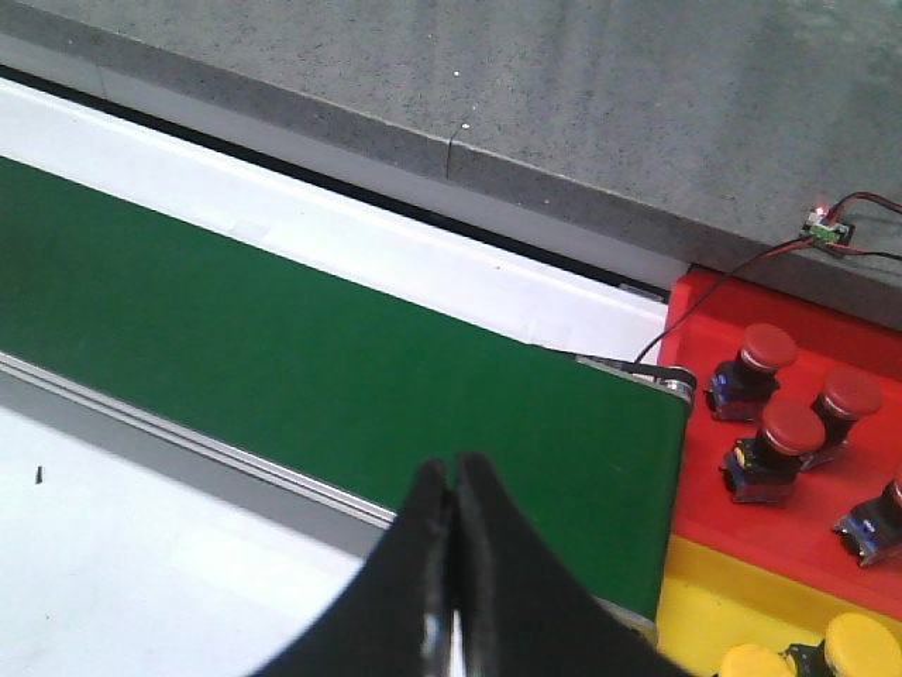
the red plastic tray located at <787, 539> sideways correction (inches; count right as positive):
9
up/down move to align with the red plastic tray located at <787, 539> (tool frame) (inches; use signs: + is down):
9
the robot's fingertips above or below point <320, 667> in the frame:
above
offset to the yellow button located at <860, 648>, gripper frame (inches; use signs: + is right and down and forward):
8, 8, 7
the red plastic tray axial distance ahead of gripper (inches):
11
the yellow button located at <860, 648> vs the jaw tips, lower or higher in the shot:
lower
